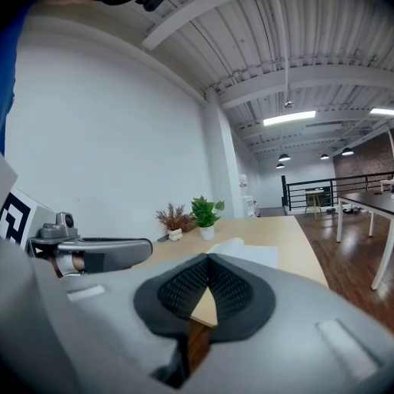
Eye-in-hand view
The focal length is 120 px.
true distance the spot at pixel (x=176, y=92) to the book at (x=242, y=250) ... 1.88 m.
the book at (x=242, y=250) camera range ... 0.51 m.
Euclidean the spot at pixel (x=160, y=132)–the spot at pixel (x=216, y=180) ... 1.08 m.
